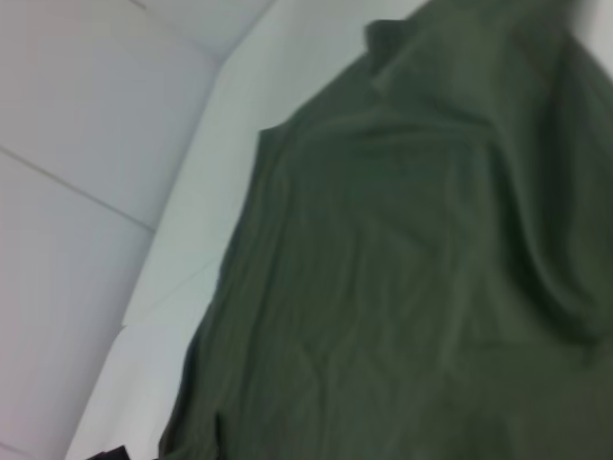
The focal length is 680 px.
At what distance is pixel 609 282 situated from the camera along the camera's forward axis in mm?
295

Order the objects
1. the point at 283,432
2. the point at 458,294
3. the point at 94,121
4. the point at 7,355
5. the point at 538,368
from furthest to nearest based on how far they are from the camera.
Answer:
the point at 94,121 > the point at 7,355 > the point at 283,432 > the point at 458,294 > the point at 538,368

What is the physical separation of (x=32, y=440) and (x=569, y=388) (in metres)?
0.876

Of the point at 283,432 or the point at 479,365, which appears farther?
the point at 283,432

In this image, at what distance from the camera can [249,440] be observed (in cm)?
49.7

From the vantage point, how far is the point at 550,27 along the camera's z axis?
0.416m

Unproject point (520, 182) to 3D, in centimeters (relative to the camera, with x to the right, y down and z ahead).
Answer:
(11.4, -2.5, 36.7)

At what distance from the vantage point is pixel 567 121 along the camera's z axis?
36.7 cm

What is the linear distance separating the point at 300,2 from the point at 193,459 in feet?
2.380

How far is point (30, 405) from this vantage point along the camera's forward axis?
0.977 m

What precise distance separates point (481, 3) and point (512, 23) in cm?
4.5

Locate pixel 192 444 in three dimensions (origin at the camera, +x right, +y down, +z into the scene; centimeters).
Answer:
(-9.7, 18.2, 57.9)

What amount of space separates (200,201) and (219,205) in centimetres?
10.7

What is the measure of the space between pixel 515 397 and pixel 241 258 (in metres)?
0.433

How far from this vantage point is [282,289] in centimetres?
57.9

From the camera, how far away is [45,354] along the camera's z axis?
1.009 meters

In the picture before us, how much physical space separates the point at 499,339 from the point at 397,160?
21.0cm

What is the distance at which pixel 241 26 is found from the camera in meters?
1.282

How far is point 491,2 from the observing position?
0.447 m

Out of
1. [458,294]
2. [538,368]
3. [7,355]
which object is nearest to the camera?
[538,368]

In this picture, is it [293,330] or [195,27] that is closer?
[293,330]

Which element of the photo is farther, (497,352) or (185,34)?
(185,34)

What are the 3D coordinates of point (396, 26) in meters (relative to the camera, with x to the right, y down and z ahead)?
(0.081, -0.184, 0.623)
